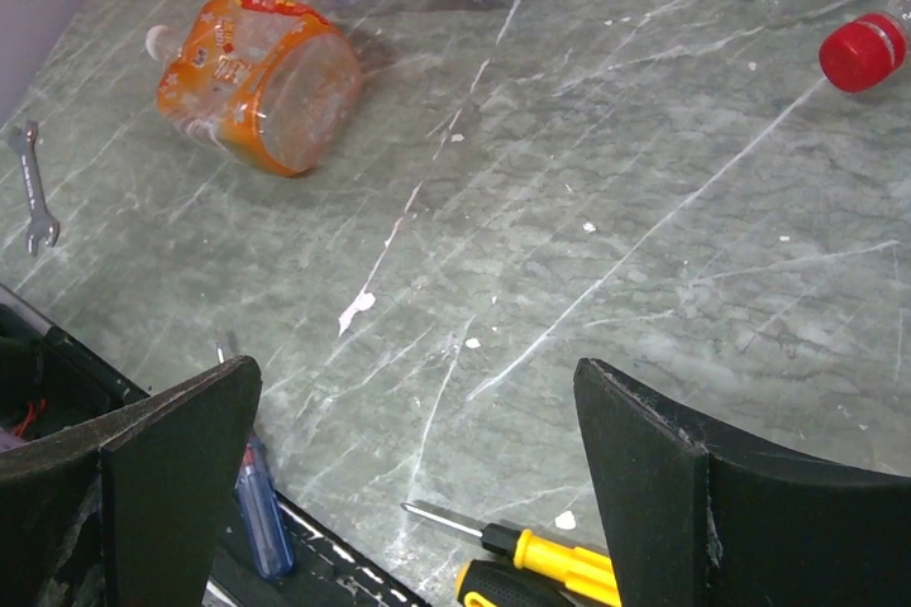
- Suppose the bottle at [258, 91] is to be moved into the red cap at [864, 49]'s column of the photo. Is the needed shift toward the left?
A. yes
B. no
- B
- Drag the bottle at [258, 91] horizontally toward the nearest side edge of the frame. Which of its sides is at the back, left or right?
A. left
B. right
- B
